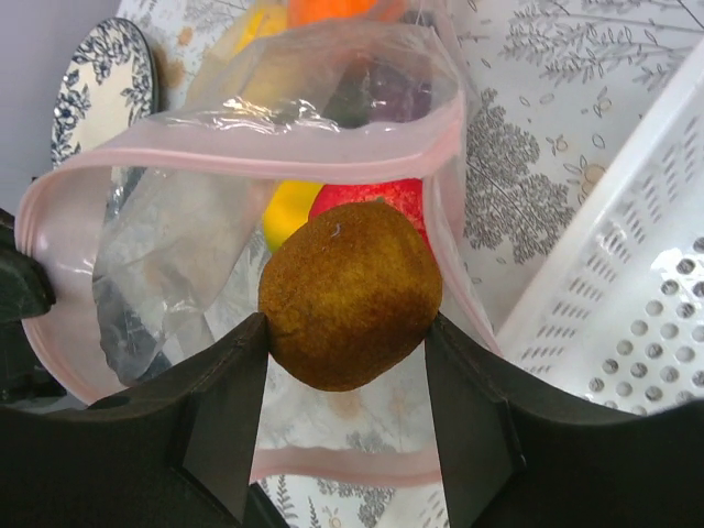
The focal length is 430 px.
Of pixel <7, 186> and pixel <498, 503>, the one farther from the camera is pixel <7, 186>.
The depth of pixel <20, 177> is 58.4 centimetres.
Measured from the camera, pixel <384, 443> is 29.2 centimetres away.
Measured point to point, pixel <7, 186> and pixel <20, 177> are 2.0 centimetres apart.
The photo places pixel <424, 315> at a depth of 12.8 centimetres.
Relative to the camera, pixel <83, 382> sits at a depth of 11.7 centimetres.
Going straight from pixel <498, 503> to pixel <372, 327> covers 5.7 centimetres.
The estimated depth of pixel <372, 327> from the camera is 12.2 centimetres.
